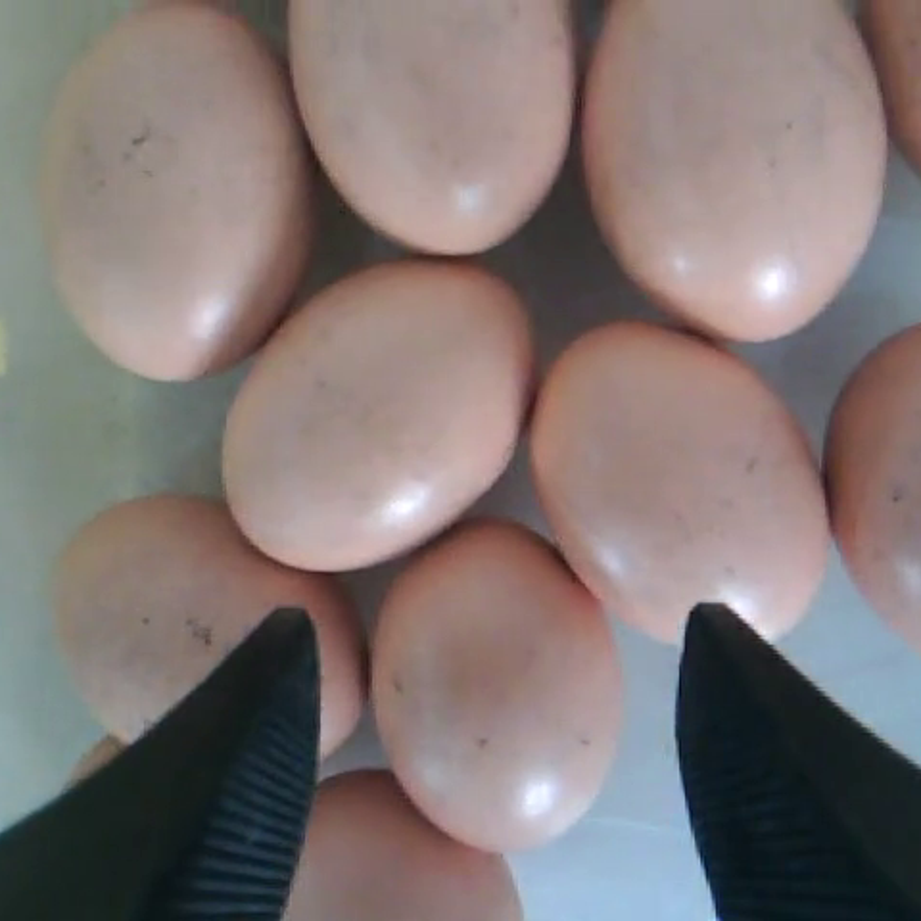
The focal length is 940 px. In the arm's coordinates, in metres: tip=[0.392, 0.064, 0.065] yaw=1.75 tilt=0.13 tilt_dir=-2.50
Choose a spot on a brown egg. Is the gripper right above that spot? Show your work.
Brown egg: pixel (497, 691)
Where the gripper would land: (511, 573)
Offset right in the picture ≈ -0.001 m
Offset up in the picture ≈ -0.017 m
Picture right, in the arm's axes = (cos(yaw), sin(yaw)) = (cos(1.75), sin(1.75)) = (-0.178, 0.984)
Picture up, in the arm's axes = (-sin(yaw), cos(yaw)) = (-0.984, -0.178)
Move = offset right × picture right + offset up × picture up = -0.001 × (-0.178, 0.984) + (-0.017) × (-0.984, -0.178) = (0.017, 0.002) m
Target = tip + move = (0.392, 0.064) + (0.017, 0.002) = (0.409, 0.066) m
Distance to move = √(0.017² + 0.002²) = 0.017 m
Lined up (within 0.02 m)? 0.017 < 0.02, so yes
